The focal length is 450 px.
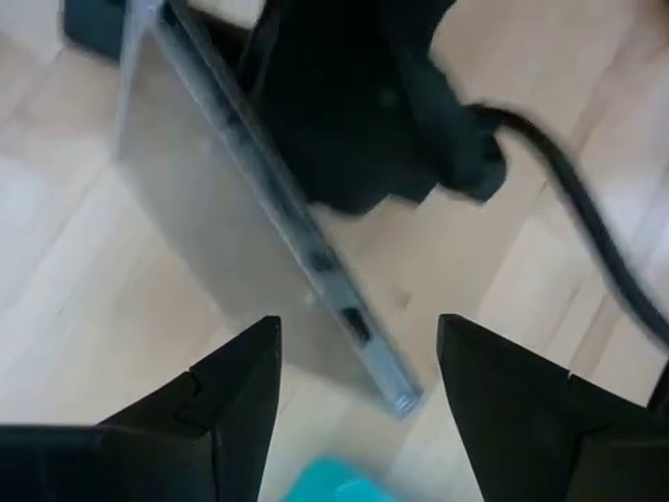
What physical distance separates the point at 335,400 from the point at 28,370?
16.9 centimetres

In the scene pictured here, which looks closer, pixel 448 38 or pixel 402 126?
pixel 402 126

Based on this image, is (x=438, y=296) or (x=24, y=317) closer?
(x=24, y=317)

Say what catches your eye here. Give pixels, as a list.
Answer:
- dark jewel case [232,229]

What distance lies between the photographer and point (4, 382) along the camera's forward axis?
0.208 meters

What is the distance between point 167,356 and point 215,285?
0.046 m

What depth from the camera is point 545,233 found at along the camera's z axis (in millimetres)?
333

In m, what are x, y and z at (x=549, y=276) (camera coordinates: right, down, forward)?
(0.156, 0.019, 0.337)

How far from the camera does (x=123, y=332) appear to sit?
229 mm

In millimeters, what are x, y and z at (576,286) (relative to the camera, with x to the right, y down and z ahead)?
(180, 27, 347)

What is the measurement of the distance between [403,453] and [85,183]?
0.251 m

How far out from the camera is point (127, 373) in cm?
23.1

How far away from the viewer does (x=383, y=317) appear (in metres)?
0.288

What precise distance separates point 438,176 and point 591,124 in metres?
0.268

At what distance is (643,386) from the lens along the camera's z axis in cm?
37.7

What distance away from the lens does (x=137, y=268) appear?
232 millimetres

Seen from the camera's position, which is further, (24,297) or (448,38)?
(448,38)

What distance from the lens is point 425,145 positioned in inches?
5.39
